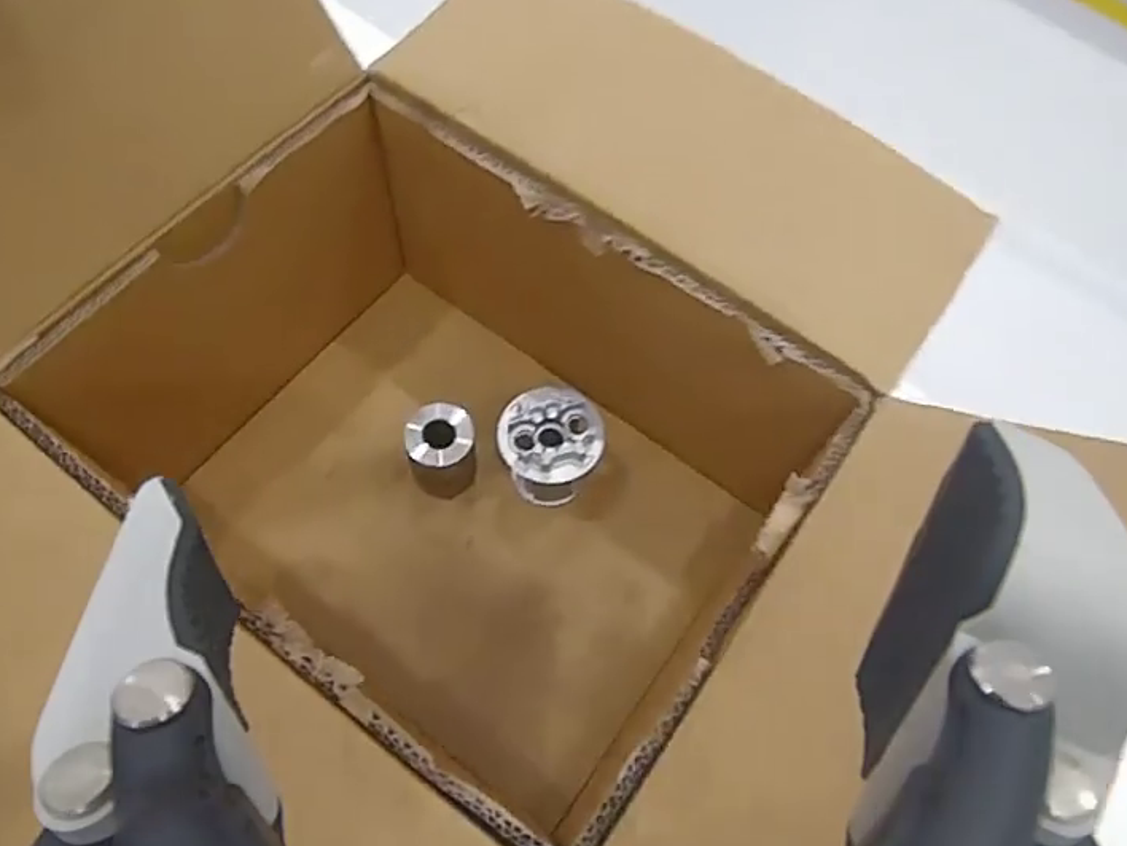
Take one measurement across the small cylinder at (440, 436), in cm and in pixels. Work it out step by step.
Real size ~ 5.4 cm
Endpoints: (440, 402), (440, 497)
Apparent size = 497 - 402 = 95 px
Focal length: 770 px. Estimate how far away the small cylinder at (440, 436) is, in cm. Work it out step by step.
Distance = focal length * real size / apparent size = 770 * 5.4 / 95 = 43.8 cm
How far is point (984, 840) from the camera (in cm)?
6.1
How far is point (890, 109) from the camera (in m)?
1.593
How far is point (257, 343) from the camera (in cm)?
43.1
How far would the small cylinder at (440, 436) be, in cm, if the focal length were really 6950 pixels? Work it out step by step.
Distance = focal length * real size / apparent size = 6950 * 5.4 / 95 = 395.1 cm
